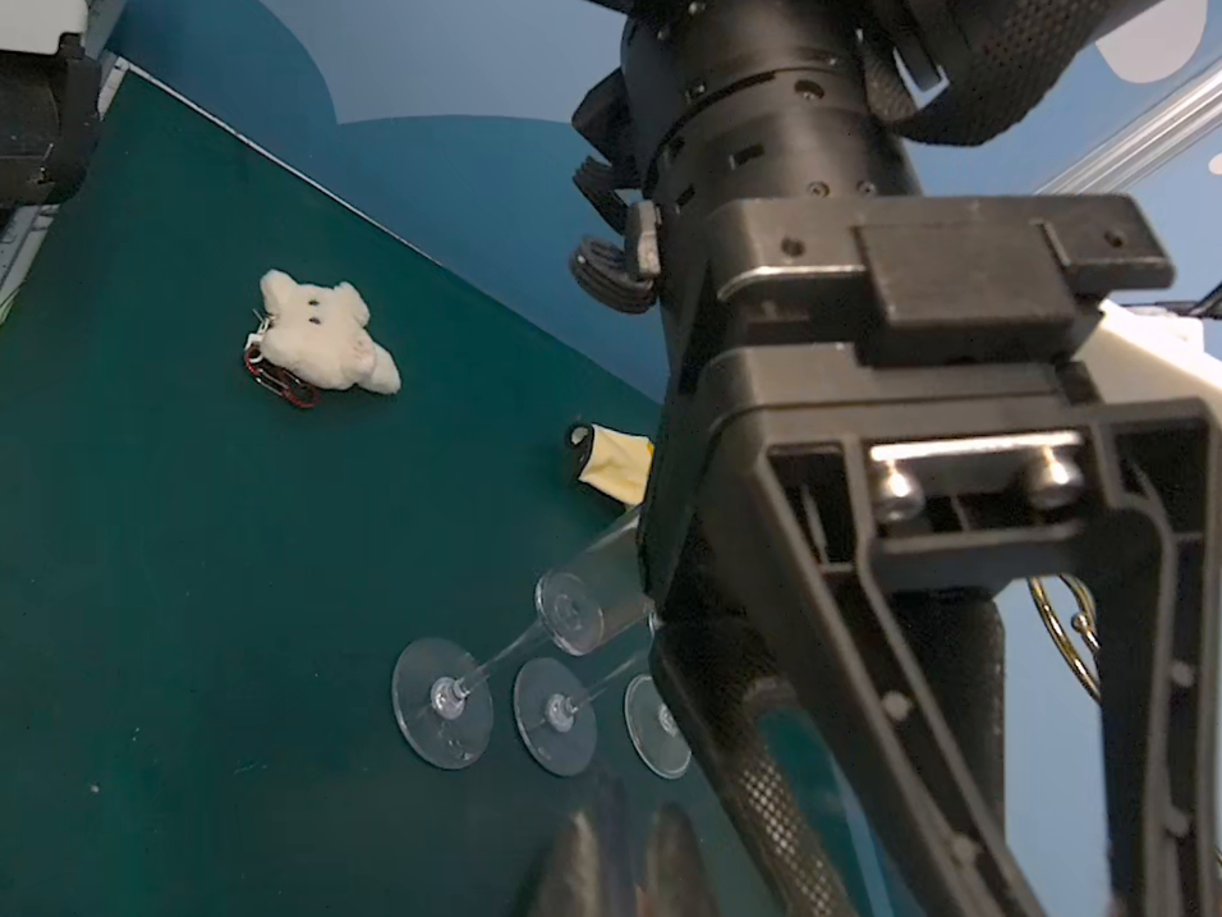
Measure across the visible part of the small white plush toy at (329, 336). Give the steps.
Actual span ≈ 6.6 cm
Endpoints: (320, 386), (339, 284)
Apparent span = √((339 - 320)² + (386 - 284)²) = 104 px
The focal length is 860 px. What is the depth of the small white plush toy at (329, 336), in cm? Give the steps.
Distance = focal length × actual span / apparent span = 860 × 6.6 / 104 = 54.6 cm
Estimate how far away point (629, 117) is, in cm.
19.0
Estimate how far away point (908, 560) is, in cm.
11.9
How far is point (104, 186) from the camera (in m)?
0.52
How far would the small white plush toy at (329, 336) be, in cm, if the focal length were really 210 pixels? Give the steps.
Distance = focal length × actual span / apparent span = 210 × 6.6 / 104 = 13.3 cm
